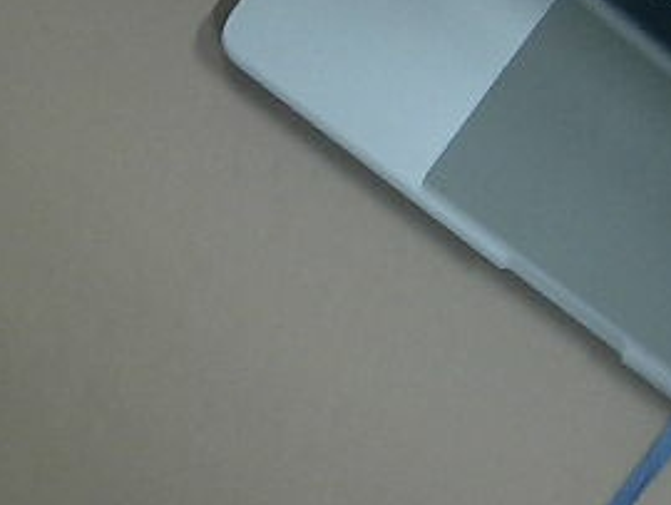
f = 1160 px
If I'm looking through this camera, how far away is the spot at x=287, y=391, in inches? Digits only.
15.6

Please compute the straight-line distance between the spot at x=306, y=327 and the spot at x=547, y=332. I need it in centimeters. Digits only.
8.6

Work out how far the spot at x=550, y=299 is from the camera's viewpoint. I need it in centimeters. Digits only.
41.4

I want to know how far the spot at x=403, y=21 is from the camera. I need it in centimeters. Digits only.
38.3

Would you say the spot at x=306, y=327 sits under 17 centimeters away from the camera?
no

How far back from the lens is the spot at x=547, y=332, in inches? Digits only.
16.4

